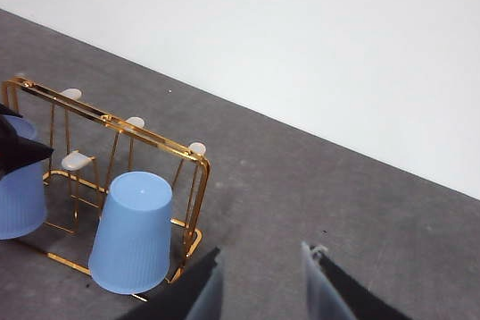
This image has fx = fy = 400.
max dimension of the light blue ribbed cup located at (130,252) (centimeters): 12.4
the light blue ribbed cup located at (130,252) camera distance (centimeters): 37.8
